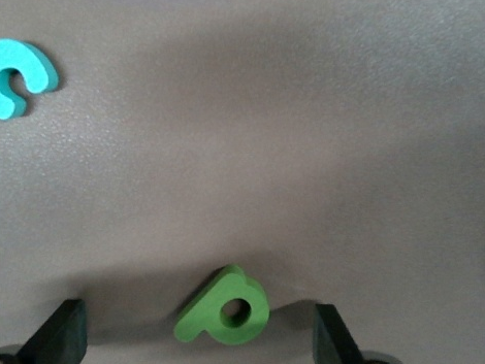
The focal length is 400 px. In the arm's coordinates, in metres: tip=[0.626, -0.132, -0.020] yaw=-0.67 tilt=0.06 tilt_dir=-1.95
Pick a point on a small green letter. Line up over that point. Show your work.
Small green letter: at (202, 315)
Going straight down, the gripper lands at: (200, 323)
Error right in the image ≈ 0.003 m
Error up in the image ≈ 0.015 m
Image right, in the arm's axes = (cos(yaw), sin(yaw)) = (cos(-0.67), sin(-0.67)) = (0.784, -0.621)
Image up, in the arm's axes = (-sin(yaw), cos(yaw)) = (0.621, 0.784)
Move = error right × image right + error up × image up = 0.003 × (0.784, -0.621) + 0.015 × (0.621, 0.784) = (0.012, 0.010) m
Target = tip + move = (0.626, -0.132) + (0.012, 0.010) = (0.638, -0.122) m
Length of the move = √(0.012² + 0.010²) = 0.016 m
Lined up before the move (within 0.02 m)? 0.016 < 0.02, so yes
